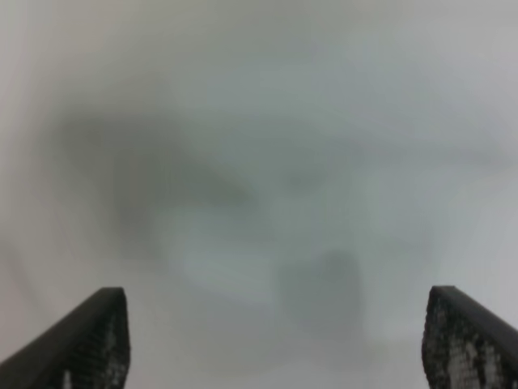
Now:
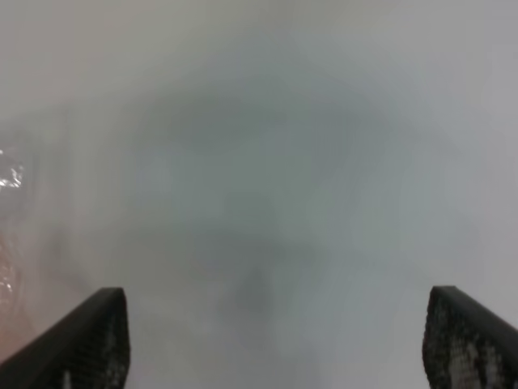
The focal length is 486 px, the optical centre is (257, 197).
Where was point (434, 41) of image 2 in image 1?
out of view
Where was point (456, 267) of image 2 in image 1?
out of view
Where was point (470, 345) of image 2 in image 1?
on the gripper
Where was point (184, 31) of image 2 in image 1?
out of view
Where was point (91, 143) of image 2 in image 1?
out of view
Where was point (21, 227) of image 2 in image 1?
out of view
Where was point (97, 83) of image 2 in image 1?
out of view
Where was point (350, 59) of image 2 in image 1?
out of view
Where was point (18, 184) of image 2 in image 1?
out of view
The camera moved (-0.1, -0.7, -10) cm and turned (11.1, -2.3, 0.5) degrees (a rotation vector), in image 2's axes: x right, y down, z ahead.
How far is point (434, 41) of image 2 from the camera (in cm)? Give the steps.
In image 1: out of view, so can't triangulate
Depth by eye ≈ 28.7 cm
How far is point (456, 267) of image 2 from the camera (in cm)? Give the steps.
In image 1: out of view, so can't triangulate
Depth by eye ≈ 24.3 cm
